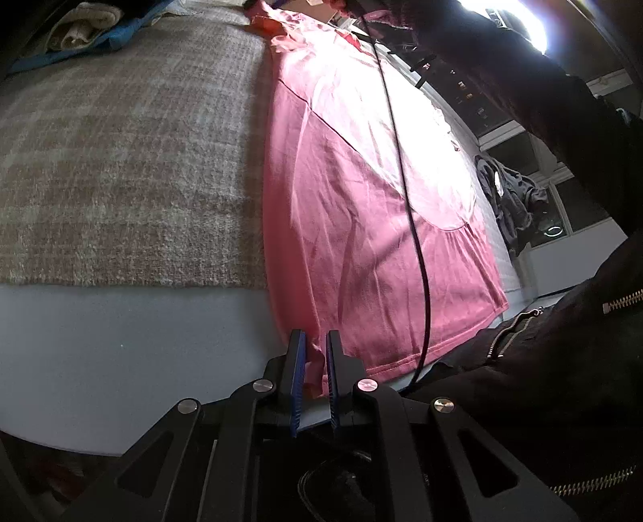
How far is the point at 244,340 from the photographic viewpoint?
124 millimetres

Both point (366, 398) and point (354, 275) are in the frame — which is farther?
point (354, 275)

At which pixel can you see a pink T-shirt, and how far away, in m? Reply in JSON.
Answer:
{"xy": [362, 201], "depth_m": 0.204}

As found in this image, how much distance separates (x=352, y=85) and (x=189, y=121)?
24.0 cm

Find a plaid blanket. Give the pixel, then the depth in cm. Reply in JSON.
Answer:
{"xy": [121, 161], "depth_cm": 9.8}

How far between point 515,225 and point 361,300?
0.70m

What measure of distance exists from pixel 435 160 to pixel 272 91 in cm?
28.8

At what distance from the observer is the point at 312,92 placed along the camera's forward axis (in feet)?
0.67

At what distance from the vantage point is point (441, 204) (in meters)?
0.30

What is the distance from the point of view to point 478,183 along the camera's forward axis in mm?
573

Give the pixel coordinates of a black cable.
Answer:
[404,180]

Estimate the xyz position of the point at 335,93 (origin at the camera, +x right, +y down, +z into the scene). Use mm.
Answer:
(19, -203, 233)

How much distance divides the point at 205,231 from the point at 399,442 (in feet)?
0.43

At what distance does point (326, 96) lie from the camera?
0.22 metres

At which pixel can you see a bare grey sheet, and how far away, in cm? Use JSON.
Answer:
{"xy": [121, 353], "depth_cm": 8.3}

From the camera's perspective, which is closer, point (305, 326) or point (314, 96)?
point (305, 326)

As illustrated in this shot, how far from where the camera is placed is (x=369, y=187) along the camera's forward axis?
0.704 ft

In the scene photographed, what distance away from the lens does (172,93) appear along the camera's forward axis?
0.406ft

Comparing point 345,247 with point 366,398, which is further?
point 345,247

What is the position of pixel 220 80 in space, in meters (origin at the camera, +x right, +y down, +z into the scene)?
(-0.084, -0.161, 0.153)

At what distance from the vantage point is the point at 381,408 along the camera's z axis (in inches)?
2.46
